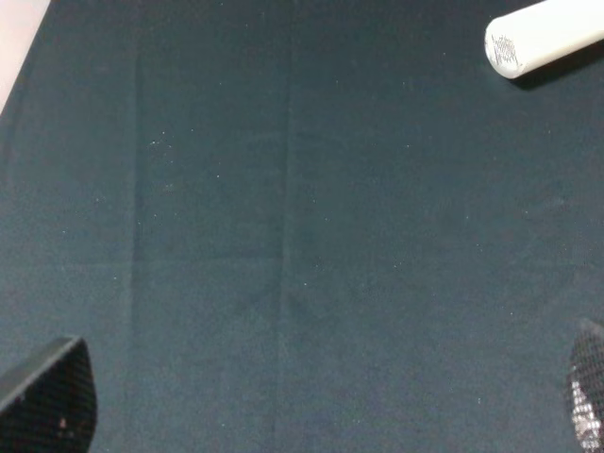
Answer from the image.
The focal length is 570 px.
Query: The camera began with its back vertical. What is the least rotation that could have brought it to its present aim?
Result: about 58°
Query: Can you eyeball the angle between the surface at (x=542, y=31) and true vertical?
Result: about 65°
